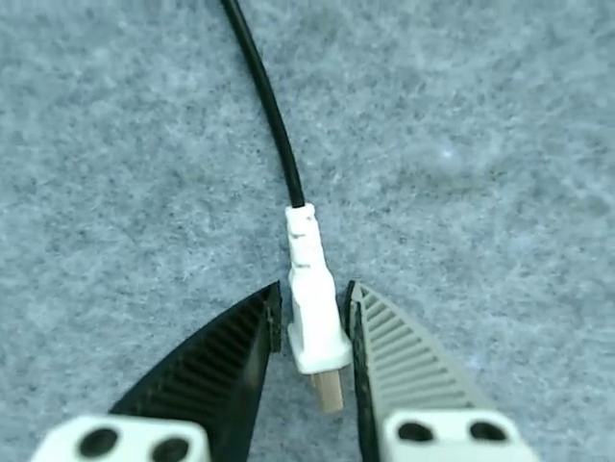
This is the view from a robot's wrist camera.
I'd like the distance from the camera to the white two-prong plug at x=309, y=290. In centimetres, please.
11.1 centimeters
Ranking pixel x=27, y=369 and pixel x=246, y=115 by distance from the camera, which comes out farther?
pixel x=27, y=369
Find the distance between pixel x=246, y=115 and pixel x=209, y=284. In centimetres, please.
4.8 centimeters
